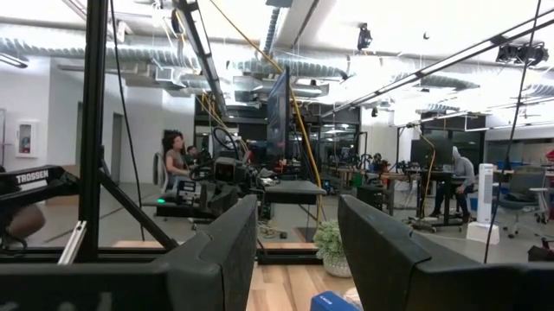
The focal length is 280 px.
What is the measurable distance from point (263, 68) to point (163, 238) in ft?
12.28

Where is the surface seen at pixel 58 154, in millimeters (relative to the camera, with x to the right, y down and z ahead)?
(-3189, -46, 4098)

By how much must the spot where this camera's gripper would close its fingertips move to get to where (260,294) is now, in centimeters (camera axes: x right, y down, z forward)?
(-3.9, 26.4, 46.7)

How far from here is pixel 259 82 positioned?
502.2cm

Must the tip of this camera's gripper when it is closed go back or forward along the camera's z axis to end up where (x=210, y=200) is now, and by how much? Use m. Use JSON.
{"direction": "forward", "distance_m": 0.414}

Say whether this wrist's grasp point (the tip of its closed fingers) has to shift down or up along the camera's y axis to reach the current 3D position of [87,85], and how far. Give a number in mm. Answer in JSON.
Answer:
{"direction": "up", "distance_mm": 187}

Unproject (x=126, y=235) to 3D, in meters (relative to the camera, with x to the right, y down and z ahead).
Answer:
(-1.610, 0.852, 3.036)

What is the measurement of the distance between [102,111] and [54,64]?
4.48m

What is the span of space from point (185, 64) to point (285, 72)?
3.21m

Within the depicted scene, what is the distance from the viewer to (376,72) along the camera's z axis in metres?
4.15

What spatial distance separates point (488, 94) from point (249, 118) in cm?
425.6

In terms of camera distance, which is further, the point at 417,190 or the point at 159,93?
the point at 159,93

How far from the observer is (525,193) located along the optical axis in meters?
3.77

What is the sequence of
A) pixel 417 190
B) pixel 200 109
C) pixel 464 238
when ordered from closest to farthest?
pixel 464 238, pixel 417 190, pixel 200 109

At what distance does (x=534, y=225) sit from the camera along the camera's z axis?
3.92 metres

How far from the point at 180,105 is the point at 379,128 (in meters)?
3.73

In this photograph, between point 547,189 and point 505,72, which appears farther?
point 505,72

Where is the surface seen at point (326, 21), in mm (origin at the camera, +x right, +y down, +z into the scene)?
(633, -1656, 3389)

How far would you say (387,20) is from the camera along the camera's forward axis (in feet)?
10.88

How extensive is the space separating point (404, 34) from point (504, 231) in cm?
299.7

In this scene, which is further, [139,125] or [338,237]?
[139,125]

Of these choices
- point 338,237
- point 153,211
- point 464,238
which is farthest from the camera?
point 464,238

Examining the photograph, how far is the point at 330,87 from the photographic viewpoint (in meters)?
5.19

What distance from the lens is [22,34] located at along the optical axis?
11.311 ft

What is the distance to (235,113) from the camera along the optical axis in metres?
5.15

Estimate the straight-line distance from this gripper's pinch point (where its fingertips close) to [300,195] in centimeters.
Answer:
107.6

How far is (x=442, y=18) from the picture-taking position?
3231 millimetres
